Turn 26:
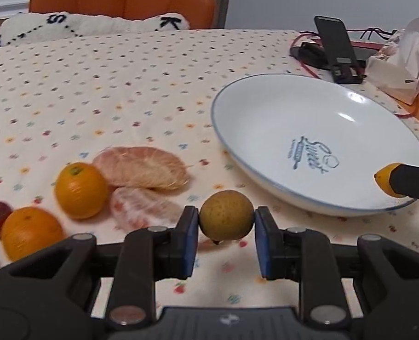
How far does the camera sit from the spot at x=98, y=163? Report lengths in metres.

0.251 m

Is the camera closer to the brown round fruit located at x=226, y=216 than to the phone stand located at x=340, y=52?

yes

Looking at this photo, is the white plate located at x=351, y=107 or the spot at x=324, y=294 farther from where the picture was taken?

the white plate located at x=351, y=107

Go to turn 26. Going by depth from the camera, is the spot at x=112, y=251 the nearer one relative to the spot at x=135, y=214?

yes

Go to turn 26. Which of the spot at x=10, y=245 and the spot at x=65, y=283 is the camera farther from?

the spot at x=10, y=245

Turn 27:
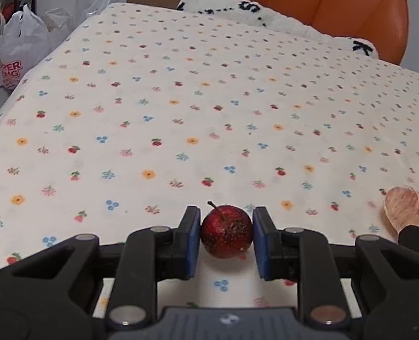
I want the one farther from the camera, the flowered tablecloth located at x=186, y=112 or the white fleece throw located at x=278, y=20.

the white fleece throw

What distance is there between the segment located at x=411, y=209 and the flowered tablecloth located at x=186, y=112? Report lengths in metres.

0.184 m

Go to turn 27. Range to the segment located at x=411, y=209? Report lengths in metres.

0.204 m

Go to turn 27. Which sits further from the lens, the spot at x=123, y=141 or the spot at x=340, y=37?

the spot at x=340, y=37

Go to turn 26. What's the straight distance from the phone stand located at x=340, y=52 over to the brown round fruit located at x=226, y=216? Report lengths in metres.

0.428 m

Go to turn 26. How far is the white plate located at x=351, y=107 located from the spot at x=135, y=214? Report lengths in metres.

0.264 m

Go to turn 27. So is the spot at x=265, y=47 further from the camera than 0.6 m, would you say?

no

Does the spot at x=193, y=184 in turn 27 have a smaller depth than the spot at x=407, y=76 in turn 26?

yes

